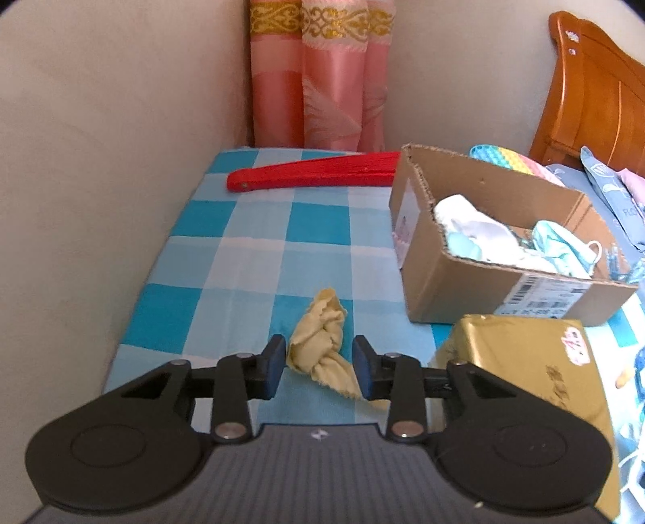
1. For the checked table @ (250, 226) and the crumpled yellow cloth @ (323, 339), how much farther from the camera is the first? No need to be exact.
It's 5 inches farther away.
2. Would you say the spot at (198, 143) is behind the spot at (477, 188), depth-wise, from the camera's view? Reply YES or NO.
YES
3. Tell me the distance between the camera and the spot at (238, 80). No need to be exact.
Maybe 15 inches.
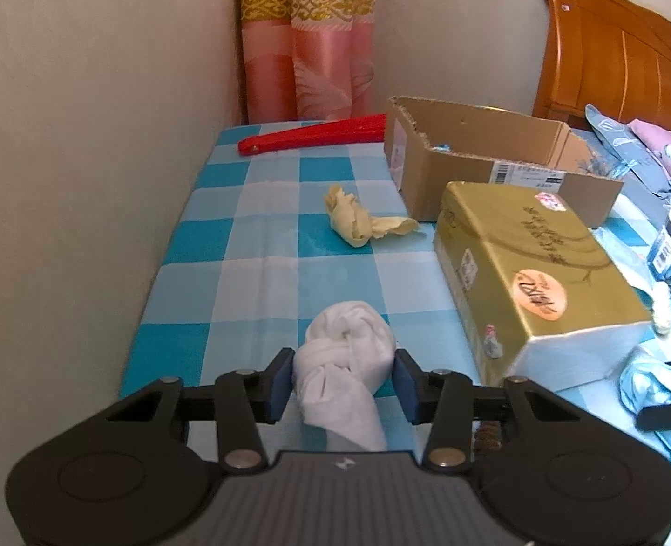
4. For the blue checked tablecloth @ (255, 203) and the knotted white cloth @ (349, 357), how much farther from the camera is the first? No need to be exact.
It's 7 inches farther away.
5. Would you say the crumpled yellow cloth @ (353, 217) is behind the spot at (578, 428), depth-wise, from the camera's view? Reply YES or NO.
YES
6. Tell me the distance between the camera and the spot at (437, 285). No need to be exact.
Maybe 9 inches.
